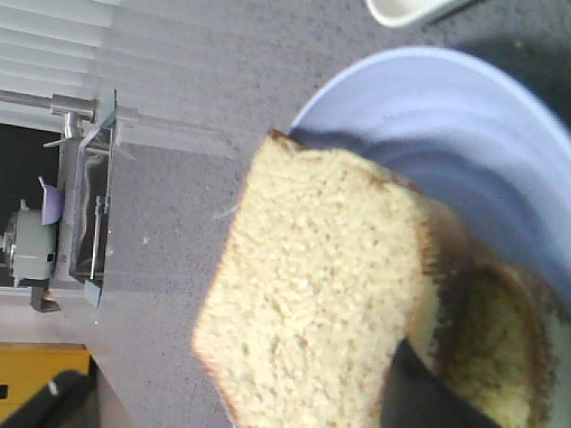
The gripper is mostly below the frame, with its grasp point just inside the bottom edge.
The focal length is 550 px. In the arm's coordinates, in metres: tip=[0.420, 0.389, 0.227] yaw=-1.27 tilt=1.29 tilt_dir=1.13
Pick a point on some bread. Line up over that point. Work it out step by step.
Bread: at (343, 262)
Spot straight below the gripper: (536, 412)
Offset right in the image ≈ -0.037 m
Offset up in the image ≈ 0.050 m
Image right, in the arm's axes = (cos(yaw), sin(yaw)) = (cos(-1.27), sin(-1.27)) = (0.296, -0.955)
Image up, in the arm's axes = (-sin(yaw), cos(yaw)) = (0.955, 0.296)
Move = offset right · image right + offset up · image up = -0.037 · (0.296, -0.955) + 0.050 · (0.955, 0.296) = (0.037, 0.050) m
Target = tip + move = (0.420, 0.389) + (0.037, 0.050) = (0.457, 0.439) m
Distance to move = √(0.037² + 0.050²) = 0.062 m
Lined up already (within 0.02 m)? 0.062 ≥ 0.02, so no
